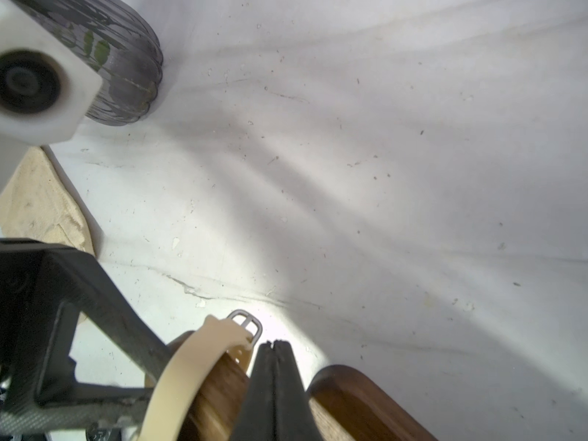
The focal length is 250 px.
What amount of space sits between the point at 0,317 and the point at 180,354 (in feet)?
0.234

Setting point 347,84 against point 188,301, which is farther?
point 188,301

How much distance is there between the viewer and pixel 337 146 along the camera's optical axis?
165 mm

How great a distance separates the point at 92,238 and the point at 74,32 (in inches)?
7.27

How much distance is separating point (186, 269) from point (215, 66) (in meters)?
0.164

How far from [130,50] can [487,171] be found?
0.888 feet

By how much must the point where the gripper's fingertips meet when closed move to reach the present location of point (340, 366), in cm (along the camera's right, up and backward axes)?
(3.6, -3.5, -6.2)

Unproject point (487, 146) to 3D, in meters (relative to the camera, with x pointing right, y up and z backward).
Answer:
(0.100, 0.036, -0.138)

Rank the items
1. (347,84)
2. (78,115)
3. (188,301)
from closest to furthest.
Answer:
1. (78,115)
2. (347,84)
3. (188,301)

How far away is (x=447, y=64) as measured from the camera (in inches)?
5.70

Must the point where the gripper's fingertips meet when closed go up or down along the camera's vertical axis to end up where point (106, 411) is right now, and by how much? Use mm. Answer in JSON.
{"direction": "down", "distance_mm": 18}

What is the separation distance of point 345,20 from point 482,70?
0.086m

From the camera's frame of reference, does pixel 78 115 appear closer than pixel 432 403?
Yes

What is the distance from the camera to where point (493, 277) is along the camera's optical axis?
5.34 inches

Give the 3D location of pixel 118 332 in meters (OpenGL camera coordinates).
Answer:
(-0.067, -0.039, -0.089)

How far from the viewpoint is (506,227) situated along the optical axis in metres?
0.134

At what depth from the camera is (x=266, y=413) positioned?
6.3 centimetres

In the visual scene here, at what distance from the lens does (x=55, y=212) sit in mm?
271

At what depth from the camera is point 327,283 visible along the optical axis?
16.5 centimetres

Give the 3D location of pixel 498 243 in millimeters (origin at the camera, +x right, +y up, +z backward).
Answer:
(102, -11, -135)

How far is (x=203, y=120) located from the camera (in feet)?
0.673

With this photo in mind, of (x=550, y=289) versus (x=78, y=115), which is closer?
(x=78, y=115)

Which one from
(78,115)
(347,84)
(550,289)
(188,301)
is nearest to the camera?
(78,115)

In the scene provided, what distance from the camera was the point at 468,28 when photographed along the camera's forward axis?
142 mm

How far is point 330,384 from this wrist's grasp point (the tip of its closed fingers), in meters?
0.068

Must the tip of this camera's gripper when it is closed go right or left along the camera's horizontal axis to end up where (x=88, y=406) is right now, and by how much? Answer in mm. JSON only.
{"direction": "left", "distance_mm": 69}

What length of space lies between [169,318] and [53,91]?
0.185 meters
